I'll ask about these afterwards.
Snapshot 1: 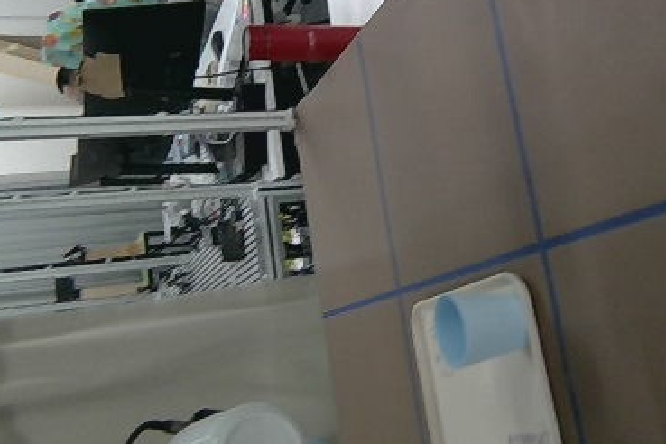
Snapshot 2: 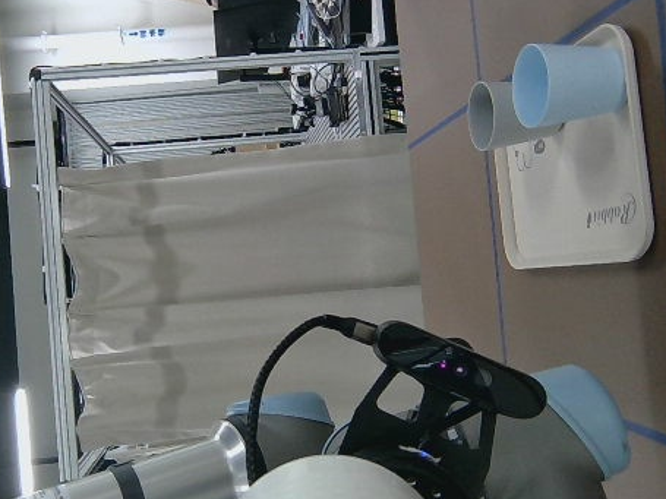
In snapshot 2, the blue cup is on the right.
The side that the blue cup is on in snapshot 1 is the right.
